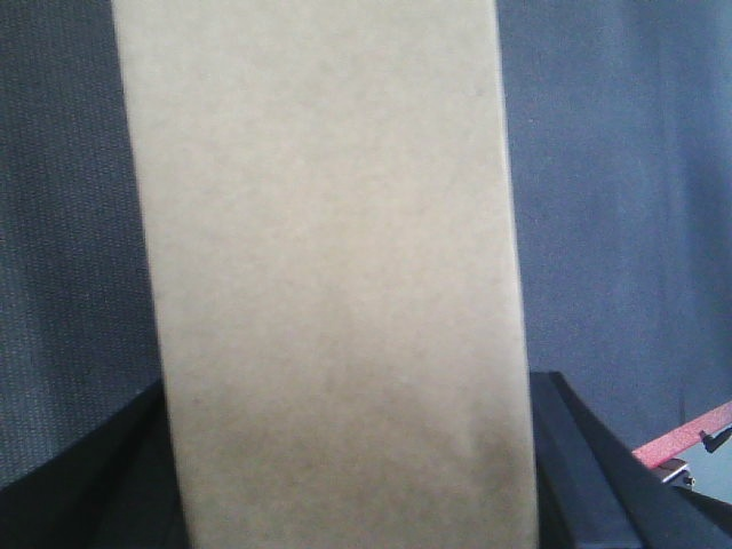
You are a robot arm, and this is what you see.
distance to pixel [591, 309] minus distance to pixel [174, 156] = 0.36 m
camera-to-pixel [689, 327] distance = 0.50 m
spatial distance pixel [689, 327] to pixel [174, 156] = 0.54 m
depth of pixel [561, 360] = 0.42 m
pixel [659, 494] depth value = 0.07 m
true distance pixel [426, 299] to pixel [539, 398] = 0.03 m
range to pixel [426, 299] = 0.08 m
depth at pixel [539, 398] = 0.09 m
